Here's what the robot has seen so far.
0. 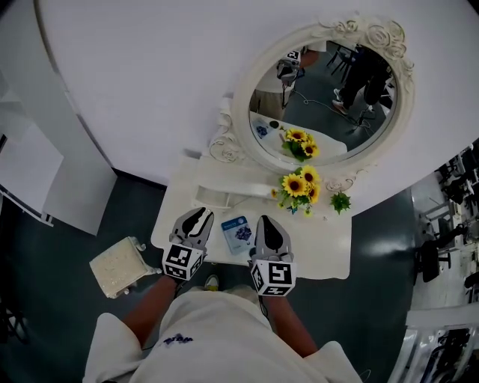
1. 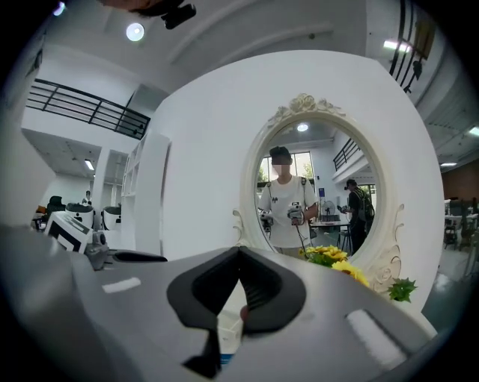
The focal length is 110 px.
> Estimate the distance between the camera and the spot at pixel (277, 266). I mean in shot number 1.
Approx. 6.9cm.
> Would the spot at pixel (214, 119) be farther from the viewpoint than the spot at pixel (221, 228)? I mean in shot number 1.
Yes.
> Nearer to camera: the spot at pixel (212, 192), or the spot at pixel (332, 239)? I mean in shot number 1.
The spot at pixel (332, 239).
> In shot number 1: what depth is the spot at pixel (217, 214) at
Approx. 58.4cm.
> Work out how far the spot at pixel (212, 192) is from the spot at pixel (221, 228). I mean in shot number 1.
Approx. 20.3cm.
